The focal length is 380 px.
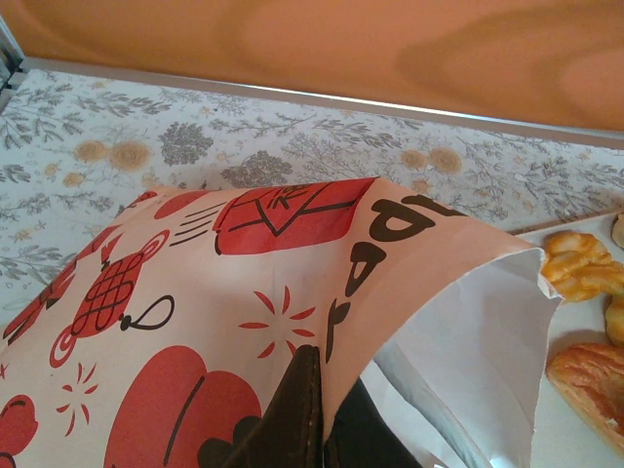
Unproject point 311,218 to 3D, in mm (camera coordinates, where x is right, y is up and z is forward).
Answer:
(0, 6, 152)

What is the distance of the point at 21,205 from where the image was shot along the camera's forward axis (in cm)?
36.2

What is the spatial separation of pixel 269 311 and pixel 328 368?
0.068m

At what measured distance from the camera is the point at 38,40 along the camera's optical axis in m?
0.465

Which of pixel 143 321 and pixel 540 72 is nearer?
pixel 143 321

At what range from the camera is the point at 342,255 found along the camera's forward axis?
121mm

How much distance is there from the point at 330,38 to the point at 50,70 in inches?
13.23

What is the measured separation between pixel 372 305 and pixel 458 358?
0.238ft

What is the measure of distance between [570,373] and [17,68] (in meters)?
0.689

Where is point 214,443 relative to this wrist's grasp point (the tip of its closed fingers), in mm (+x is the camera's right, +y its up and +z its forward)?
(-34, -35, 26)

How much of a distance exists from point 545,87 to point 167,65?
0.486 m

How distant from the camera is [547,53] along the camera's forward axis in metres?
0.443

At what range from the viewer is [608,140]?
19.96 inches

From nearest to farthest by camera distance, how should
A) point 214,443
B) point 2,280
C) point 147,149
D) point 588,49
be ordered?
point 214,443 → point 2,280 → point 147,149 → point 588,49

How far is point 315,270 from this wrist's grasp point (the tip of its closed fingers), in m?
0.045

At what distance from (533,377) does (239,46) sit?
45.8 centimetres

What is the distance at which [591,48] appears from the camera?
17.15 inches

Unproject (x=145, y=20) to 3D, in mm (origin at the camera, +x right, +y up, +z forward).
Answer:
(-193, 245, 435)

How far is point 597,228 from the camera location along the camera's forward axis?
422 mm

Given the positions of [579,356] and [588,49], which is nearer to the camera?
[579,356]

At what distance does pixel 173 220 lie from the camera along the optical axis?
20.3 cm

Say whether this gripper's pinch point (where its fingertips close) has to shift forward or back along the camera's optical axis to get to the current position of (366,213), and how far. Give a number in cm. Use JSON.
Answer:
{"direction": "forward", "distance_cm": 2.9}

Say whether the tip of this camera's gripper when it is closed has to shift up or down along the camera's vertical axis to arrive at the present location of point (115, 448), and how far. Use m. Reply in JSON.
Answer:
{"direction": "down", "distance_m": 0.045}

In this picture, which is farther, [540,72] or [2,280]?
[540,72]

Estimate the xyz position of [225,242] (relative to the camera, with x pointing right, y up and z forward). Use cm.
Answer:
(-3.9, -0.4, 17.0)

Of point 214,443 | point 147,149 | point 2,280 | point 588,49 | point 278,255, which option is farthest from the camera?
point 588,49

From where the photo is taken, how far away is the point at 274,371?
12.7 cm
